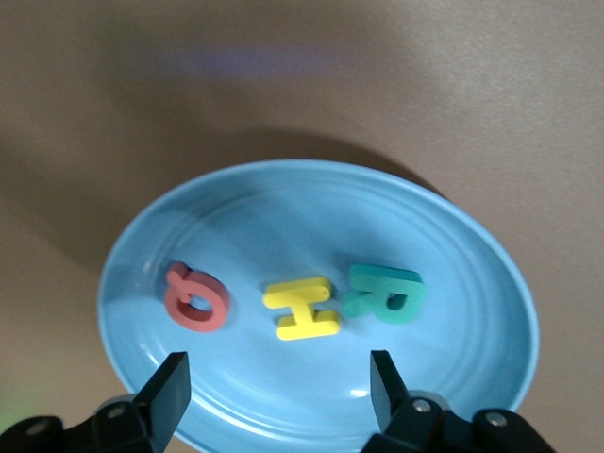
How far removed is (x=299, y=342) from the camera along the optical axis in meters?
0.188

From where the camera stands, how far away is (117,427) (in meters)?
0.100

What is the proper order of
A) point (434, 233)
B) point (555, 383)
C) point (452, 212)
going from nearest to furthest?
point (452, 212) < point (434, 233) < point (555, 383)

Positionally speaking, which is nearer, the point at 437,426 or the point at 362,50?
the point at 437,426

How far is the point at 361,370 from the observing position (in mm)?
192

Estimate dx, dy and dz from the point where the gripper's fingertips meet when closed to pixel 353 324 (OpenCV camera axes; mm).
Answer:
(35, -13, 15)

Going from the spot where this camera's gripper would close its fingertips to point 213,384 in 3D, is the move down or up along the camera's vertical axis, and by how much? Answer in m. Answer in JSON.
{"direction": "down", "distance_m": 0.029}

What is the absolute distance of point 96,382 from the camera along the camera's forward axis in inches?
9.04

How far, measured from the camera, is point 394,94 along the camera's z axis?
0.132m

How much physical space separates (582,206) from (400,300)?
81mm

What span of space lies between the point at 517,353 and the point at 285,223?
4.48 inches

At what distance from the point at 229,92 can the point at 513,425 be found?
0.140m

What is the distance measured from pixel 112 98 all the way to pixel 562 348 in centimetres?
23.2

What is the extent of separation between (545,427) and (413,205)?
0.539 ft

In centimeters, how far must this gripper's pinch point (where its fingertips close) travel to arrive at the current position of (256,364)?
4.1

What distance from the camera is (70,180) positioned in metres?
0.163

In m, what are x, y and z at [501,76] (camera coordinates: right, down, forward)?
(0.068, -0.052, 0.125)

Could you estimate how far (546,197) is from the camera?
5.63 inches

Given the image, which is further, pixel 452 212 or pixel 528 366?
pixel 528 366

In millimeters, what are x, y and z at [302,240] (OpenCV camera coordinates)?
(-1, 5, 159)

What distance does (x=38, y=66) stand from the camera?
0.141 meters

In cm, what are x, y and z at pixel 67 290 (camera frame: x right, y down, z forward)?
(-12.8, 3.4, 19.5)

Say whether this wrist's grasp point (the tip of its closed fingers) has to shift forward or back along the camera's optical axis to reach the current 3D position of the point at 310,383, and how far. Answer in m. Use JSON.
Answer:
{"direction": "forward", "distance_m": 0.037}

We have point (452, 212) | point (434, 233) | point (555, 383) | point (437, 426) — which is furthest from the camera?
point (555, 383)

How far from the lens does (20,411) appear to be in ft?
0.835

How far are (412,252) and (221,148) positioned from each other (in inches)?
3.58
